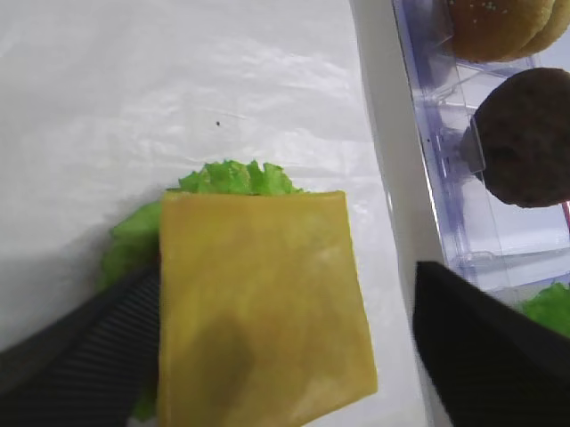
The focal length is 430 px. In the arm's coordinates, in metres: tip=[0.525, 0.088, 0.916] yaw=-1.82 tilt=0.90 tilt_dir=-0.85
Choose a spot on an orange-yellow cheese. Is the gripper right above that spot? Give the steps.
Orange-yellow cheese: at (258, 302)
Where the gripper would land: (229, 303)
Error right in the picture ≈ 0.011 m
Error up in the picture ≈ 0.001 m
Picture right, in the arm's axes = (cos(yaw), sin(yaw)) = (cos(-1.82), sin(-1.82)) = (-0.247, -0.969)
Picture up, in the arm's axes = (-sin(yaw), cos(yaw)) = (0.969, -0.247)
Move = error right × picture right + error up × picture up = 0.011 × (-0.247, -0.969) + 0.001 × (0.969, -0.247) = (-0.002, -0.011) m
Target = tip + move = (0.525, 0.088) + (-0.002, -0.011) = (0.523, 0.077) m
Distance to move = √((-0.002)² + (-0.011)²) = 0.011 m
Lined up (within 0.02 m)? 0.011 < 0.02, so yes
